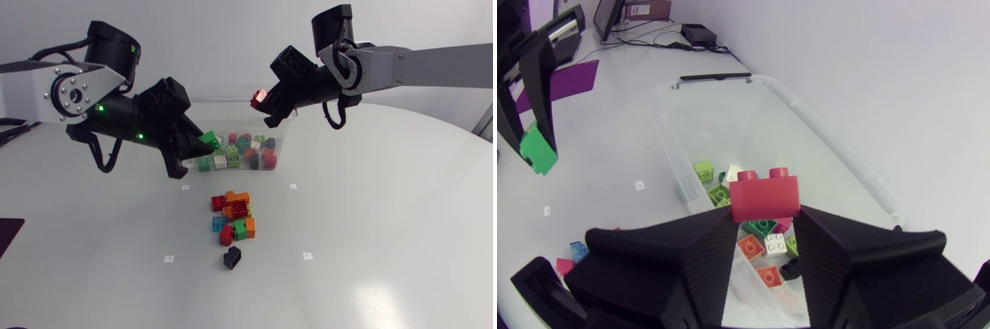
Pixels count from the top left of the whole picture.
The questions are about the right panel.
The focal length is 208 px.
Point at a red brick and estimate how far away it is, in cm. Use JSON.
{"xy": [764, 194], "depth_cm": 9.0}
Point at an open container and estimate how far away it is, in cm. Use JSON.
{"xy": [823, 128], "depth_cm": 25.8}
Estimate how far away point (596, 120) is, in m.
0.351
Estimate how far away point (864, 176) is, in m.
0.223
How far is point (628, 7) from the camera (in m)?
1.267
